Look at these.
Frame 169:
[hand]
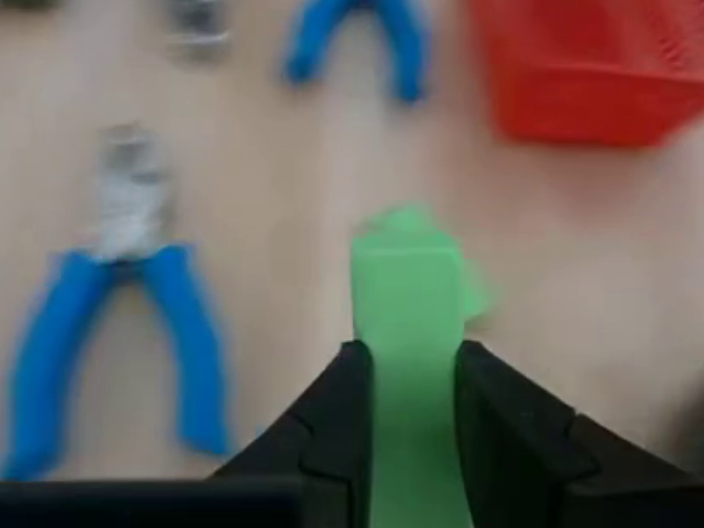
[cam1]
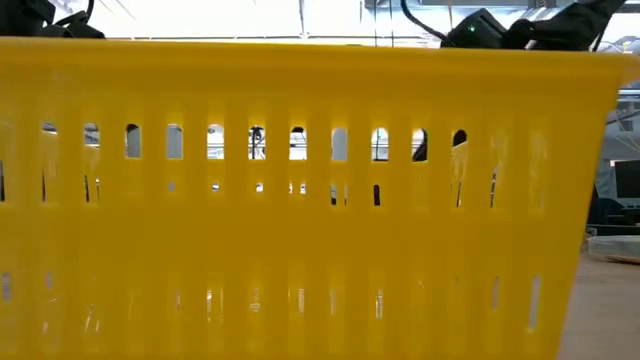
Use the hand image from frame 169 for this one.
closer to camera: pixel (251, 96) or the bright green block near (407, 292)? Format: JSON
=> {"result": "bright green block near (407, 292)"}
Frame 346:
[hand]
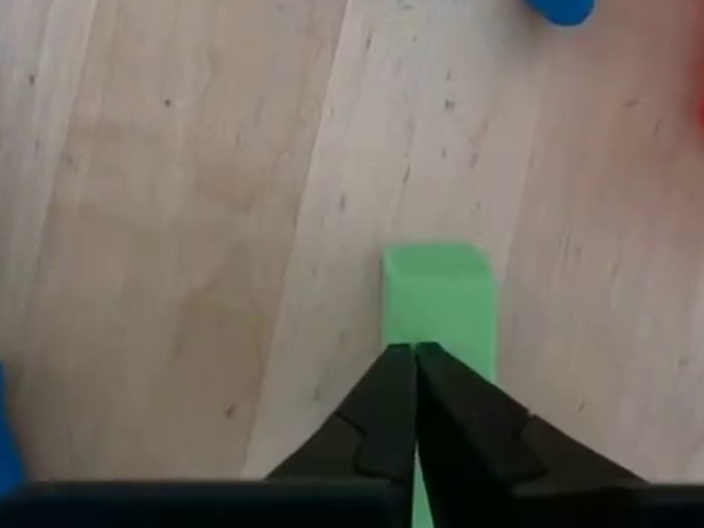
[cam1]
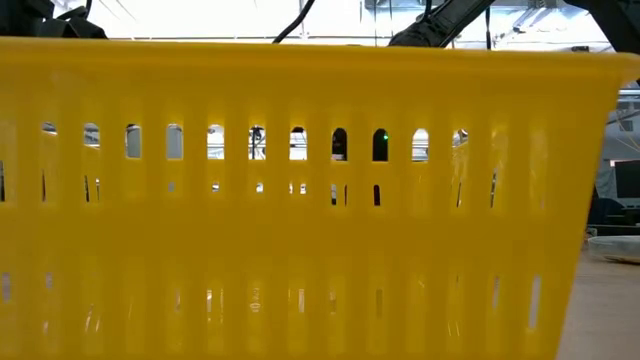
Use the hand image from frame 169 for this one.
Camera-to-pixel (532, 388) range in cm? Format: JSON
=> {"result_cm": 8.3}
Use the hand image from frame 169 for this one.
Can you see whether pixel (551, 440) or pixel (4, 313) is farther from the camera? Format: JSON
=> {"result": "pixel (4, 313)"}
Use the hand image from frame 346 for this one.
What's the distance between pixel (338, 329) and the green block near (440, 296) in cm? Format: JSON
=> {"result_cm": 2.3}
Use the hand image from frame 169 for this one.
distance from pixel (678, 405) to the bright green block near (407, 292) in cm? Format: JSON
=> {"result_cm": 16.5}
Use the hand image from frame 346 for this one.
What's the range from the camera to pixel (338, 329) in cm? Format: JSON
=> {"result_cm": 11.0}
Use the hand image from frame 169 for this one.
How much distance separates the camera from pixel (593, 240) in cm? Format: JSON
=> {"result_cm": 24.9}
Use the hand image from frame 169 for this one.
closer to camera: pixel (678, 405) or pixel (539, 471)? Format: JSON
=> {"result": "pixel (539, 471)"}
